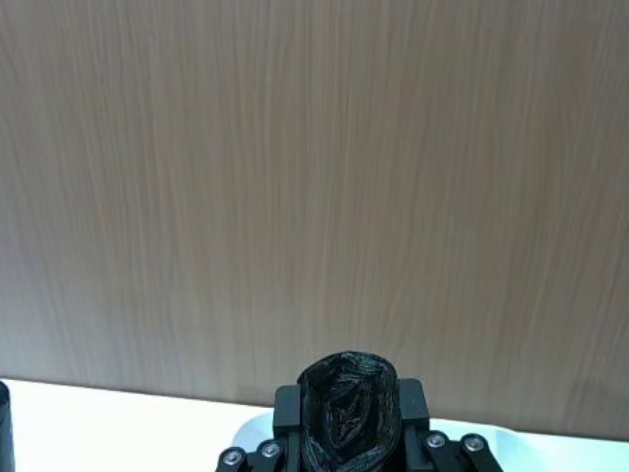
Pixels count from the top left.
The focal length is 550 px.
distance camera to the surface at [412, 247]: 41.9 centimetres
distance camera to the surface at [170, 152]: 41.3 centimetres
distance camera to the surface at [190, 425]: 50.2 centimetres
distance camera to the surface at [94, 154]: 42.3 centimetres
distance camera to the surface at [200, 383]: 52.0 centimetres
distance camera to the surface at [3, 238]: 47.2 centimetres
